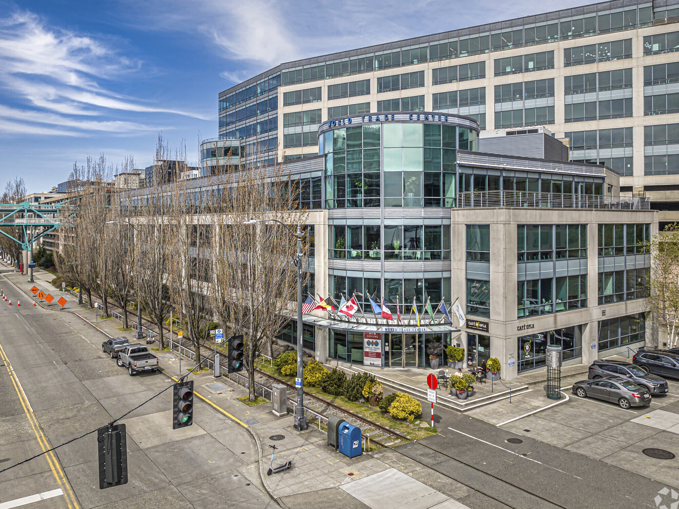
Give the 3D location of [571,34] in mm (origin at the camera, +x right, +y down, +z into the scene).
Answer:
(26248, -24893, 54796)

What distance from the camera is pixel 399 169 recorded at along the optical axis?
33864 millimetres

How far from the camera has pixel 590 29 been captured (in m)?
54.2

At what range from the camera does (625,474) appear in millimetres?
18752

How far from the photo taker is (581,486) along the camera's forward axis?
17816mm

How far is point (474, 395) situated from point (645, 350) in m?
18.7

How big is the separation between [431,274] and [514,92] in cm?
3384

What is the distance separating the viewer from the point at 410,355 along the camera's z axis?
3369 cm

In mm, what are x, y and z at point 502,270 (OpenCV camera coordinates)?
(10539, 1039, 31154)

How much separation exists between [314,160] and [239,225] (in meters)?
12.1

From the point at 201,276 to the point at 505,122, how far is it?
41620 mm

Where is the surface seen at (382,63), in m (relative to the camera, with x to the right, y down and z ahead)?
(5.56, -24.69, 62.29)

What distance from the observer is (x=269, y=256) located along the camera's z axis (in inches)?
1079

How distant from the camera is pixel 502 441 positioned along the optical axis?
21963 millimetres

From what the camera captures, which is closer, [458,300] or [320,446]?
[320,446]

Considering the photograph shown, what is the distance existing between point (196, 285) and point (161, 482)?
16.8m

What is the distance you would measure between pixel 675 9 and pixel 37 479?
68.7 meters

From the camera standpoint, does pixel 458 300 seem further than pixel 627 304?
No

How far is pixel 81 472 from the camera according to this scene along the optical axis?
62.0ft

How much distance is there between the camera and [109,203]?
68.3m

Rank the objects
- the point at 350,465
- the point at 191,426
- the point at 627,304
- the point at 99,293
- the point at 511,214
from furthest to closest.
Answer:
the point at 99,293 > the point at 627,304 > the point at 511,214 > the point at 191,426 > the point at 350,465

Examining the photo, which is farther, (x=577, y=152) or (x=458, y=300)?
(x=577, y=152)

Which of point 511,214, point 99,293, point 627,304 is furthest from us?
point 99,293
